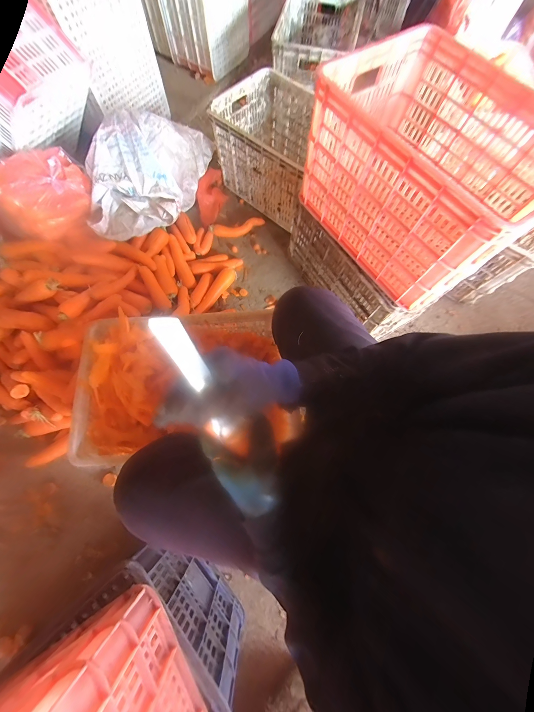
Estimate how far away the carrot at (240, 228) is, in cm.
106.3
